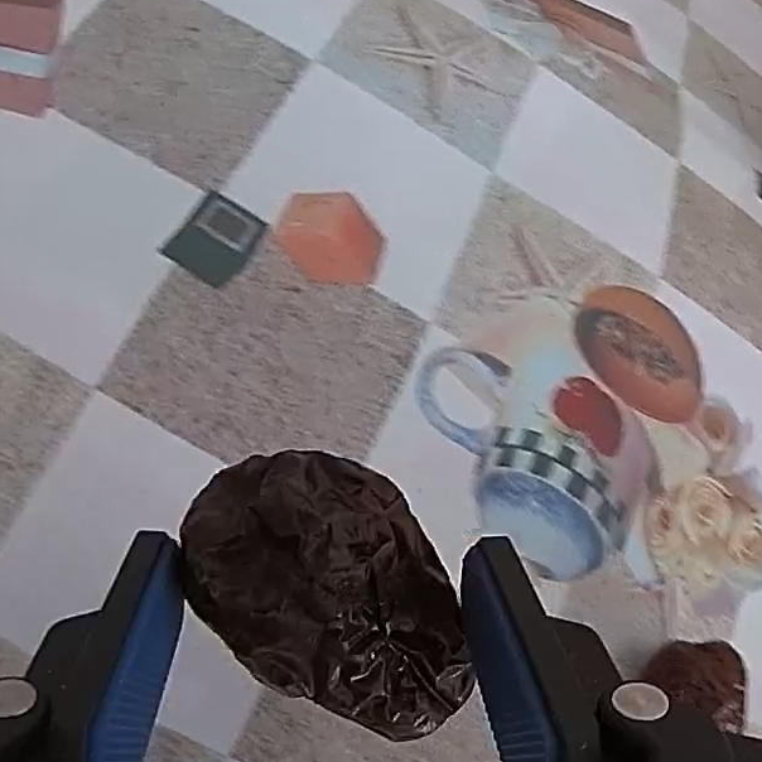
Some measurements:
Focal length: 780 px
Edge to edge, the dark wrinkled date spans 3.3 centimeters.
